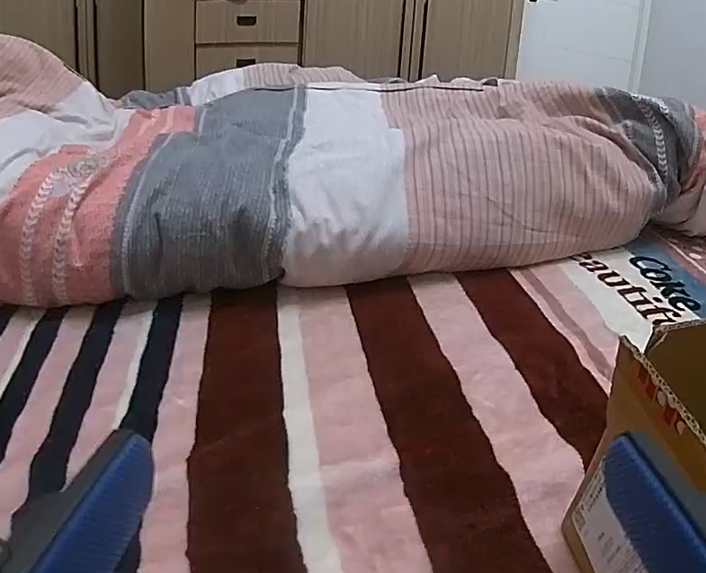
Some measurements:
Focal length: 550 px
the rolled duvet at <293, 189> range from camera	59.5 centimetres
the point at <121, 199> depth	55.9 centimetres
